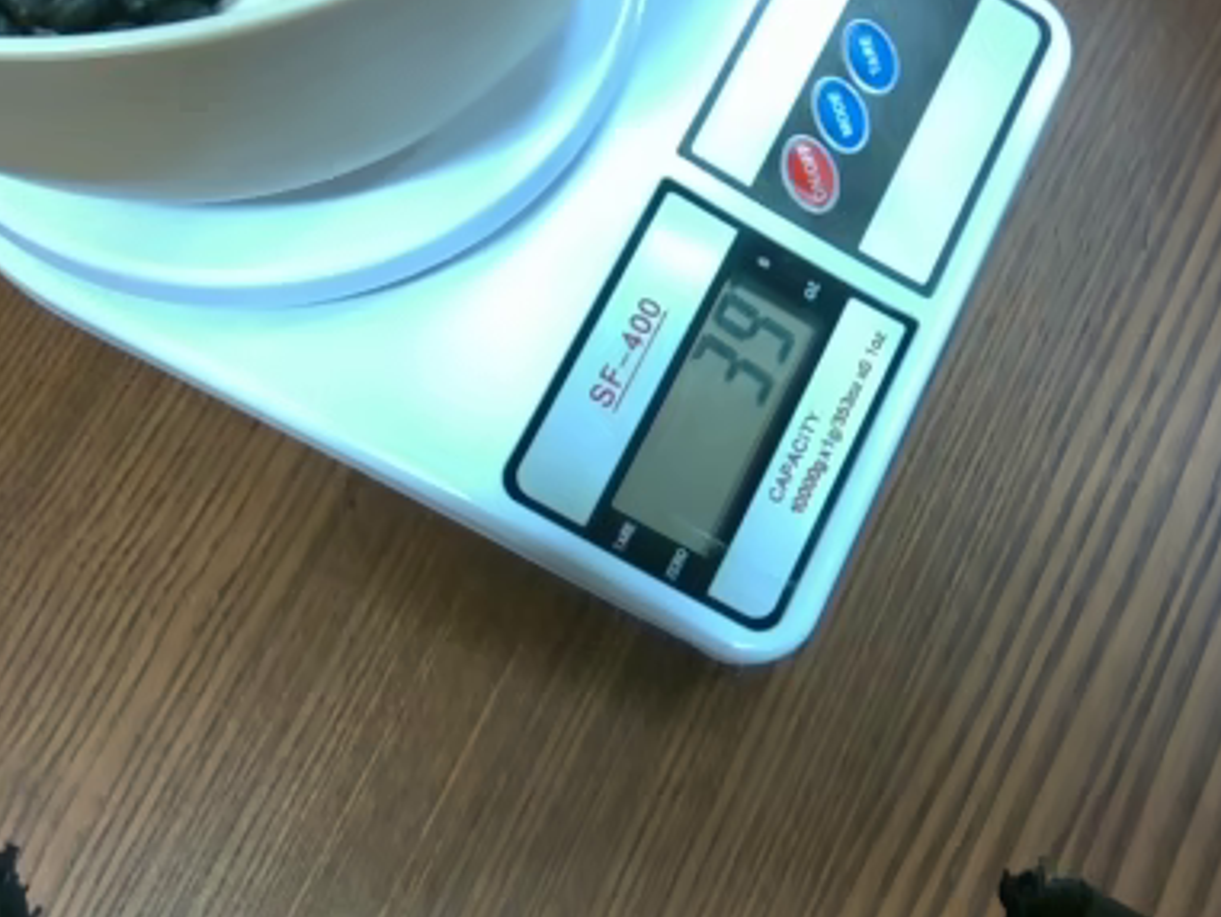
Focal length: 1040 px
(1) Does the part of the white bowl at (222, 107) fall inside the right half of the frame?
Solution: no
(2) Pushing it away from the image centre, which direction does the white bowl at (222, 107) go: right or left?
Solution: left
